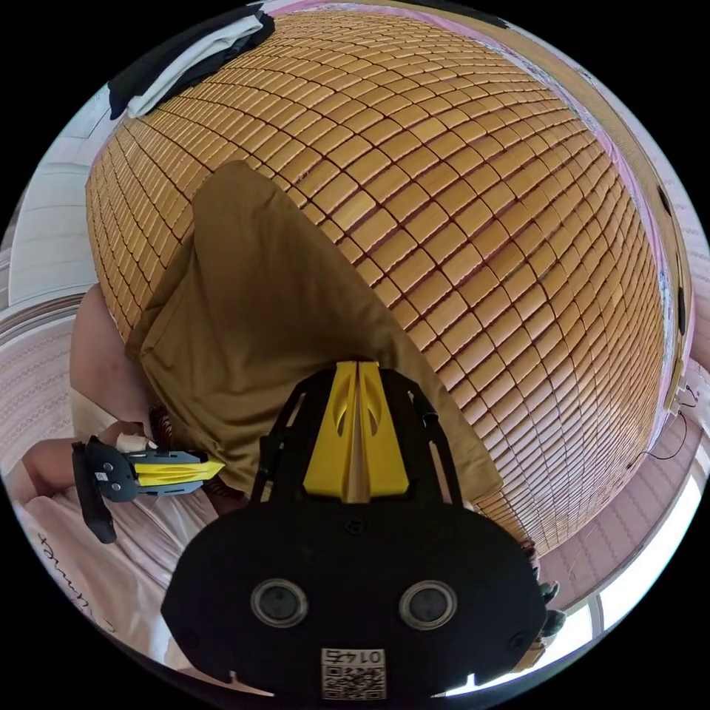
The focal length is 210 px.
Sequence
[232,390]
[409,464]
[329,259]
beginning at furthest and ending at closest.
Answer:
[232,390] → [329,259] → [409,464]

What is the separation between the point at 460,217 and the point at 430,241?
0.112 feet

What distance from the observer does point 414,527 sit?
42mm

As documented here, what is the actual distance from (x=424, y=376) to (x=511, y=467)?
17.2cm

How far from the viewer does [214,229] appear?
0.132m

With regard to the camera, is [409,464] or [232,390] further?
[232,390]

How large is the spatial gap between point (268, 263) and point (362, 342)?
96 mm

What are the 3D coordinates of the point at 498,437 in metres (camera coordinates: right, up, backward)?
(0.143, -0.074, -0.170)

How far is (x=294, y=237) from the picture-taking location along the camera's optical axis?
133mm

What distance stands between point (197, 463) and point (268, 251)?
23.5 centimetres

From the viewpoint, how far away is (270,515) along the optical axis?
0.044 meters

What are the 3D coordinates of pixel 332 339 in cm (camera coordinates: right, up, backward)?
(-1.8, 1.8, -15.5)

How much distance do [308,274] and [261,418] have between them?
5.29 inches

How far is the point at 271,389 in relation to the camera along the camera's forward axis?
0.168 metres

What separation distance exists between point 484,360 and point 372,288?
110 millimetres

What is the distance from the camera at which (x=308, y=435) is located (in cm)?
7.4

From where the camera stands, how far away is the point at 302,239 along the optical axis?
13.3 cm

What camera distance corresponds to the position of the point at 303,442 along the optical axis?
0.234 ft

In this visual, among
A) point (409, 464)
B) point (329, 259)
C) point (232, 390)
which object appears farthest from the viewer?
point (232, 390)

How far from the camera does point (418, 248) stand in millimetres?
136

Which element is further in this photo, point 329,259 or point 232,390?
point 232,390

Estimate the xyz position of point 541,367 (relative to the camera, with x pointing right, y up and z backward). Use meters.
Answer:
(0.175, -0.005, -0.148)

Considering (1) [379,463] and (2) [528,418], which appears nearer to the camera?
(1) [379,463]
